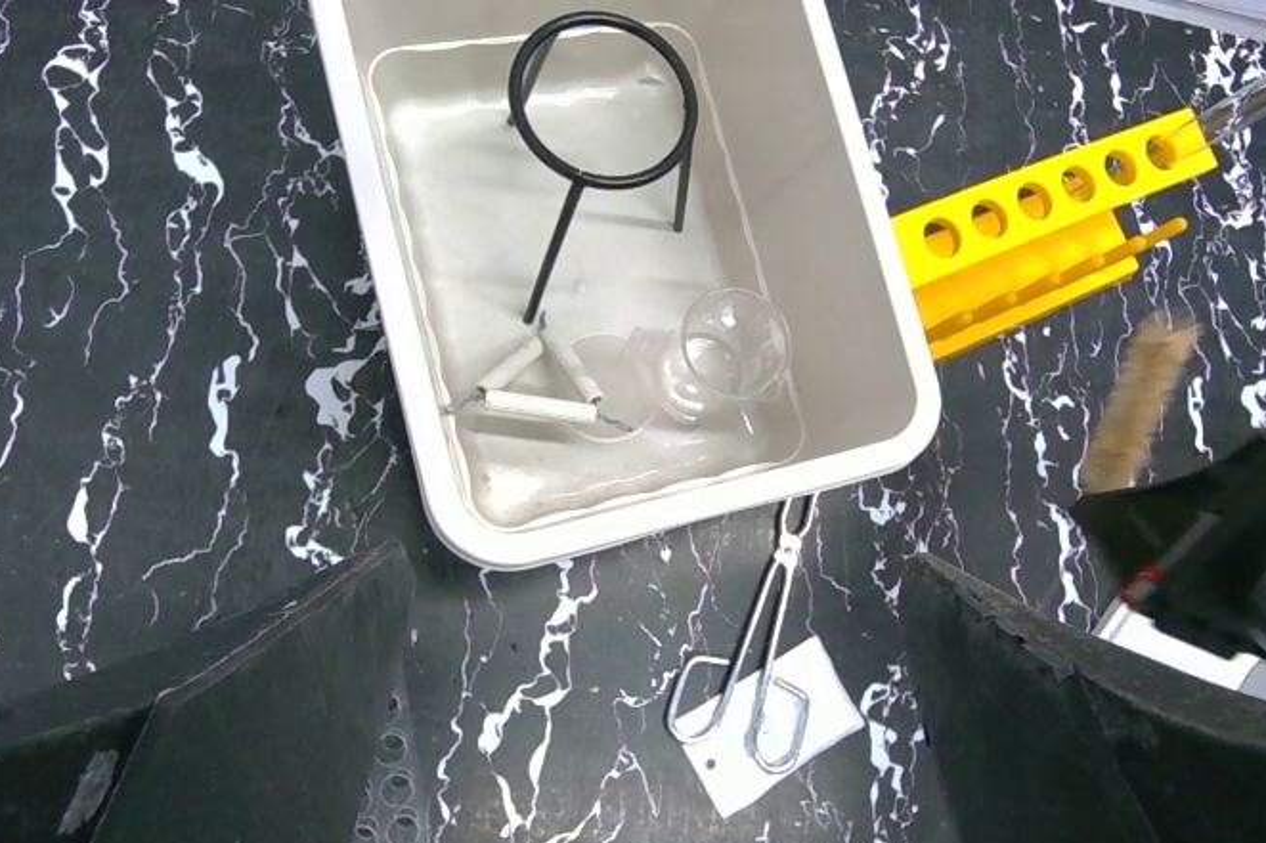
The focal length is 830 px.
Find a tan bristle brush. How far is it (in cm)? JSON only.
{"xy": [1163, 335], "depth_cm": 40.3}
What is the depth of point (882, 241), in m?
0.353
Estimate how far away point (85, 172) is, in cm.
41.6
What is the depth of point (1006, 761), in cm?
10.3
